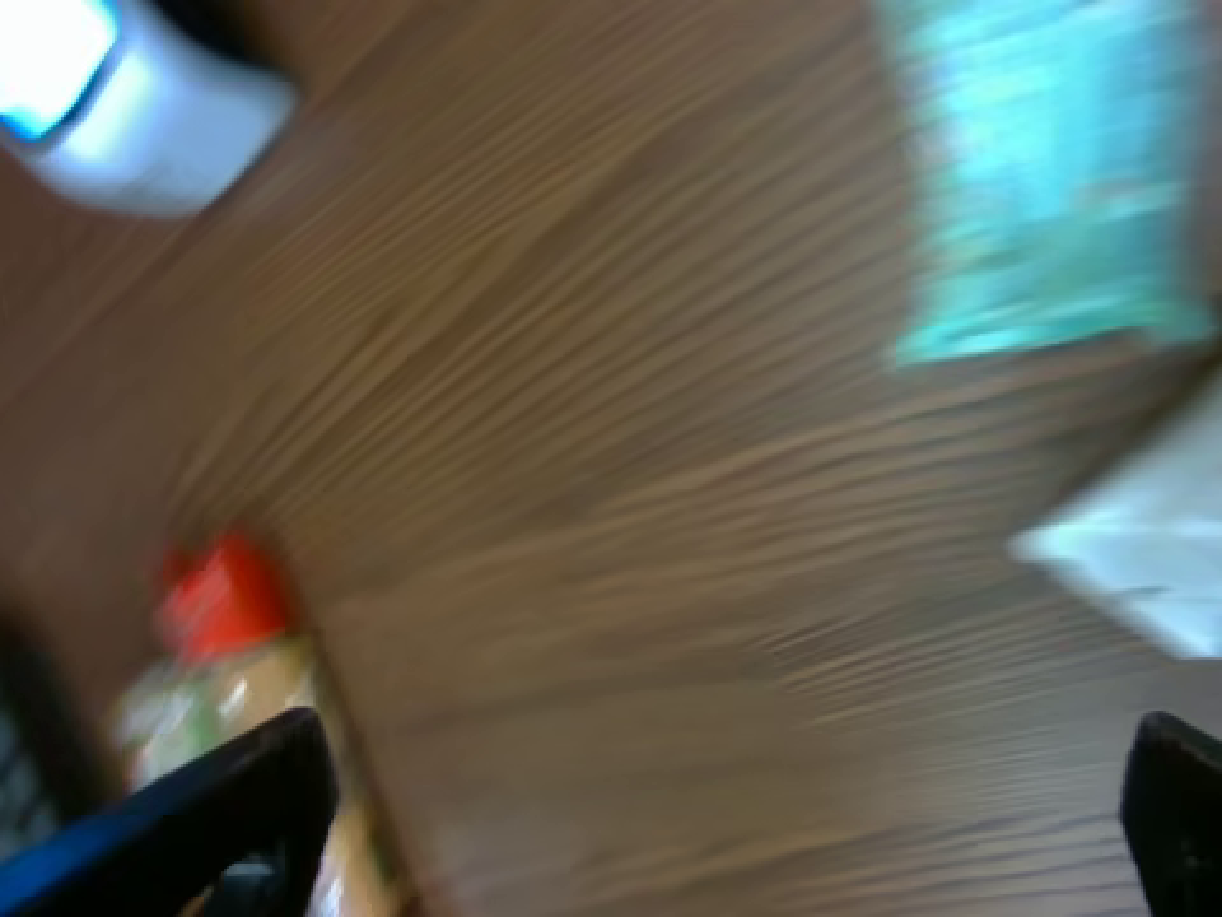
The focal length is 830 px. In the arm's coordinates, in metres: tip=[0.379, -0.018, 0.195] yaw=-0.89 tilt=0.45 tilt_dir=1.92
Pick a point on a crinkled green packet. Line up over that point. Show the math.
Crinkled green packet: pixel (1052, 80)
Spot straight below the gripper: (989, 401)
Error right in the image ≈ 0.010 m
Error up in the image ≈ 0.098 m
Image right, in the arm's axes = (cos(yaw), sin(yaw)) = (cos(-0.89), sin(-0.89)) = (0.629, -0.777)
Image up, in the arm's axes = (-sin(yaw), cos(yaw)) = (0.777, 0.629)
Move = error right × image right + error up × image up = 0.010 × (0.629, -0.777) + 0.098 × (0.777, 0.629) = (0.082, 0.054) m
New position = tip + move = (0.379, -0.018) + (0.082, 0.054) = (0.461, 0.036) m
Length of the move = √(0.082² + 0.054²) = 0.098 m
Lined up before the move (within 0.02 m)? 0.098 ≥ 0.02, so no
